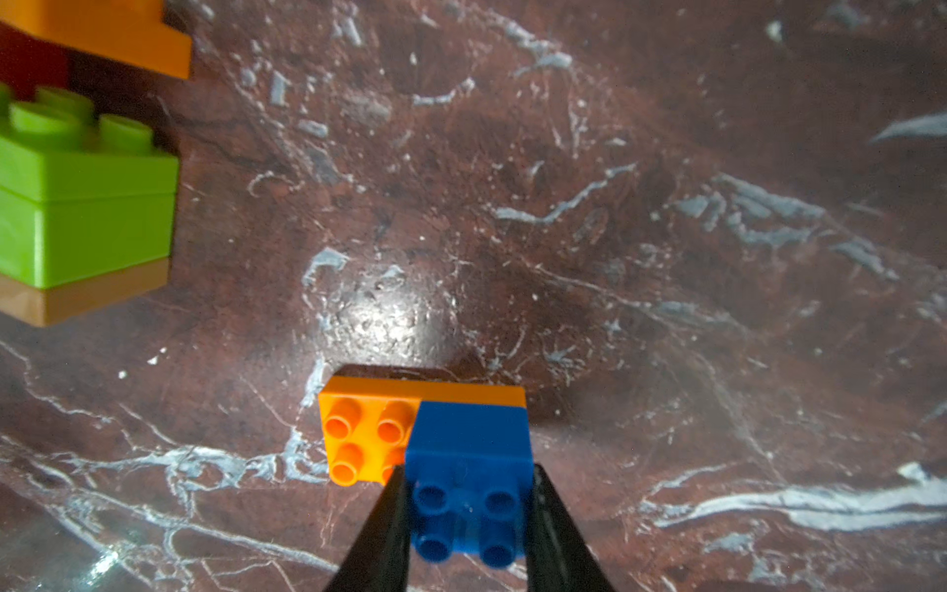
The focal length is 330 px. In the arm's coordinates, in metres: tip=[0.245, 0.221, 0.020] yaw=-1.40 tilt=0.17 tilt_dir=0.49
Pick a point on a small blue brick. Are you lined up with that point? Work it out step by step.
Small blue brick: pixel (469, 445)
Going straight down, the gripper lands at: (467, 480)
Error right in the picture ≈ 0.001 m
Error up in the picture ≈ 0.016 m
Picture right, in the arm's axes = (cos(yaw), sin(yaw)) = (cos(-1.40), sin(-1.40)) = (0.170, -0.985)
Picture up, in the arm's axes = (-sin(yaw), cos(yaw)) = (0.985, 0.170)
Move = error right × picture right + error up × picture up = 0.001 × (0.170, -0.985) + 0.016 × (0.985, 0.170) = (0.016, 0.002) m
Target = tip + move = (0.245, 0.221) + (0.016, 0.002) = (0.261, 0.223) m
Distance to move = √(0.016² + 0.002²) = 0.016 m
Lined up (within 0.02 m)? 0.016 < 0.02, so yes
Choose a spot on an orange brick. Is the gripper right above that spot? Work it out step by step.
Orange brick: pixel (359, 435)
Going straight down, the gripper lands at: (467, 480)
Error right in the picture ≈ -0.035 m
Error up in the picture ≈ 0.005 m
Picture right, in the arm's axes = (cos(yaw), sin(yaw)) = (cos(-1.40), sin(-1.40)) = (0.170, -0.985)
Picture up, in the arm's axes = (-sin(yaw), cos(yaw)) = (0.985, 0.170)
Move = error right × picture right + error up × picture up = -0.035 × (0.170, -0.985) + 0.005 × (0.985, 0.170) = (-0.001, 0.035) m
Target = tip + move = (0.245, 0.221) + (-0.001, 0.035) = (0.244, 0.256) m
Distance to move = √((-0.001)² + 0.035²) = 0.035 m
Lined up (within 0.02 m)? 0.035 ≥ 0.02, so no
